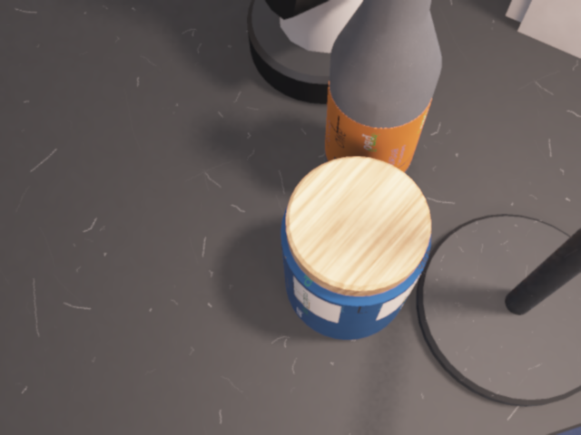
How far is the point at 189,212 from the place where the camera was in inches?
18.04

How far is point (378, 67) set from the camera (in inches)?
12.31

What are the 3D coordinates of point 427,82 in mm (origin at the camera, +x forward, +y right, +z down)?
(326, 71, -70)

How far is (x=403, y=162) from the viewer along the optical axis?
1.319 ft

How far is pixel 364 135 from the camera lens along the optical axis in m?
0.360

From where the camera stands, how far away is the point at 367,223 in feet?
1.080

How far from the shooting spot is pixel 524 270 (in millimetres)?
422

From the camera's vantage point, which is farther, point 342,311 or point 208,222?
point 208,222

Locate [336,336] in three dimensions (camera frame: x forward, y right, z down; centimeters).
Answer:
(40.8, 3.0, 7.7)

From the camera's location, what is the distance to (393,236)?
32.6 cm

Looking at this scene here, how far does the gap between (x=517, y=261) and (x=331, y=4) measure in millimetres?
213

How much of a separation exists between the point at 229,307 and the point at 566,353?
0.221 metres

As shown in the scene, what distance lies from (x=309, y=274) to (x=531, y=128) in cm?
25.1

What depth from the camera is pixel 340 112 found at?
35.6 centimetres

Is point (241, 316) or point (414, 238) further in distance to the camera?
point (241, 316)

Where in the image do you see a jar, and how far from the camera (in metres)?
(353, 246), 0.324 metres

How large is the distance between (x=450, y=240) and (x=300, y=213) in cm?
14.5

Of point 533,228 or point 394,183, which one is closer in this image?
point 394,183
